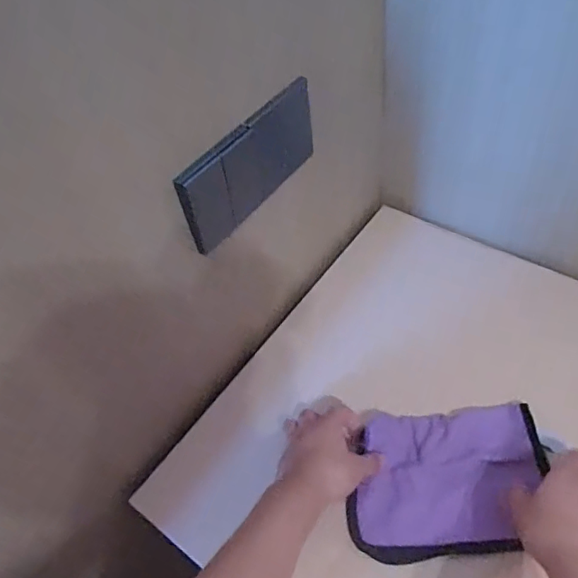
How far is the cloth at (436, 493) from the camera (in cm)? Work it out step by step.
Endpoints: (356, 451), (544, 451)
Physical size ≈ 17.8 cm
Size in pixels = 544 - 356 = 188 px
Focal length ≈ 530 px
Distance = focal length × physical size / size in pixels = 530 × 17.8 / 188 = 50.2 cm
